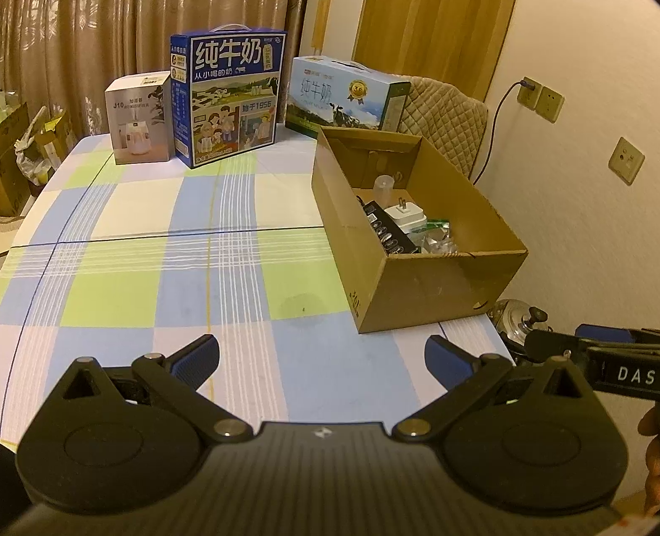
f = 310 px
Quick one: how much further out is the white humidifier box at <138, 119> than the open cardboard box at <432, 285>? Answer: 163mm
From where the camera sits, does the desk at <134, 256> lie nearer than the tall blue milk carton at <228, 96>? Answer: yes
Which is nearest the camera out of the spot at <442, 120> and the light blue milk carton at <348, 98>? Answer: the light blue milk carton at <348, 98>
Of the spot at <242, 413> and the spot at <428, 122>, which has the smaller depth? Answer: the spot at <242, 413>
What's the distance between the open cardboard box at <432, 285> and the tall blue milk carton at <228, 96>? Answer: 518mm
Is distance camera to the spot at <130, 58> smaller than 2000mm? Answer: yes
